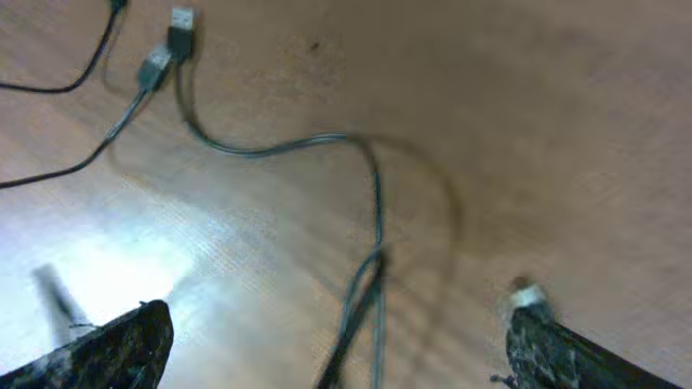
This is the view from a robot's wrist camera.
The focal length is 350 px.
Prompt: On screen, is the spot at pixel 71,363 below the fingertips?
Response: Yes.

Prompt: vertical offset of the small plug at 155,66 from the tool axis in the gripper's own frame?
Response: It's 5.2 centimeters up in the gripper's frame.

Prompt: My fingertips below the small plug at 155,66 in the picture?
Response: Yes.

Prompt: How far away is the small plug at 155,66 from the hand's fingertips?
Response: Looks like 21.5 centimeters.

